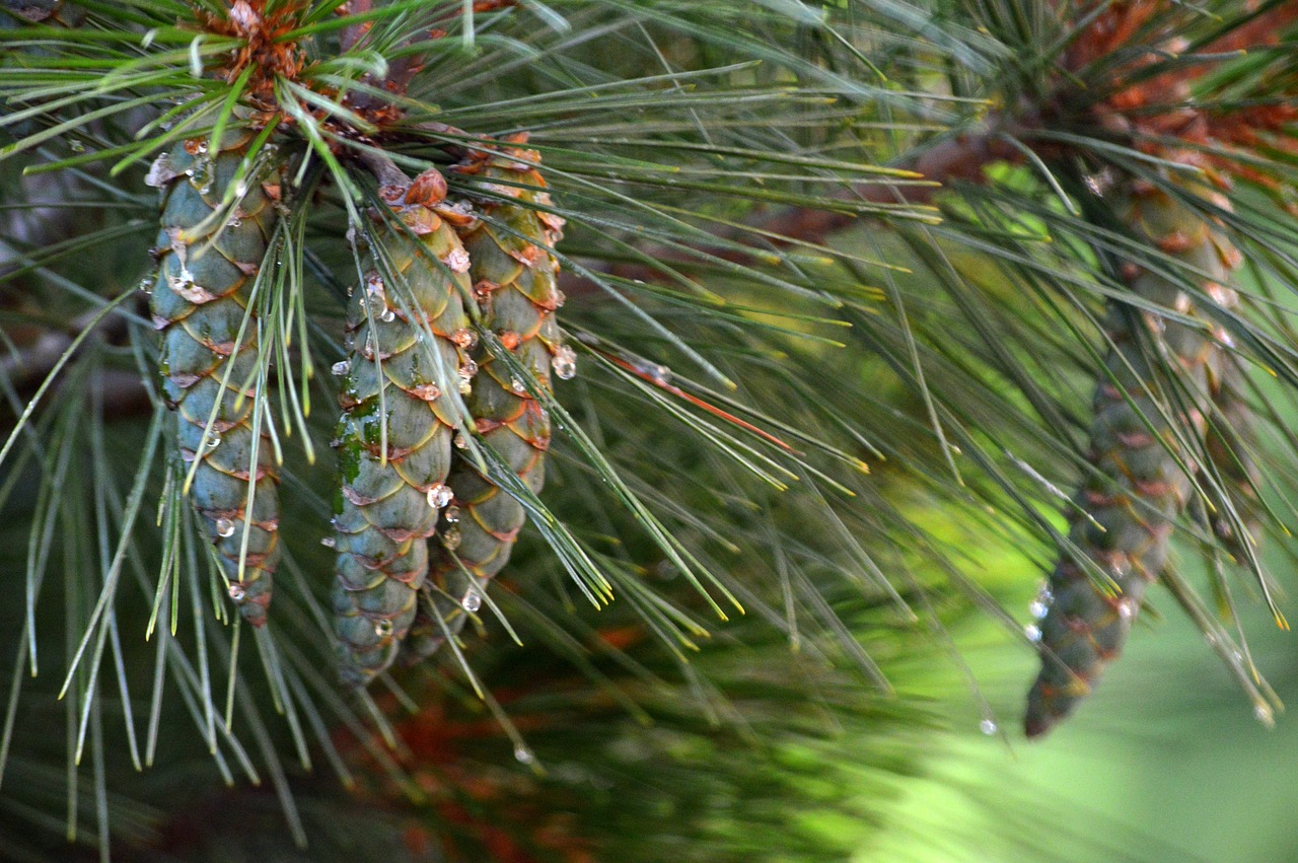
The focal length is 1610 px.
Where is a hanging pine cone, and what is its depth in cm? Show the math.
Position in the image: (1134, 450)
Edges: (1043, 731), (1200, 186)
Apparent size = sqrt((1200 - 1043)^2 + (731 - 186)^2) = 567 px
Actual size ≈ 12.0 cm
Depth = focal length * actual size / apparent size = 1610 * 12.0 / 567 = 34.1 cm
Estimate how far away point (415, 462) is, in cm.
28.5
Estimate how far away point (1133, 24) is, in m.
0.364
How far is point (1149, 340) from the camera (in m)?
0.340
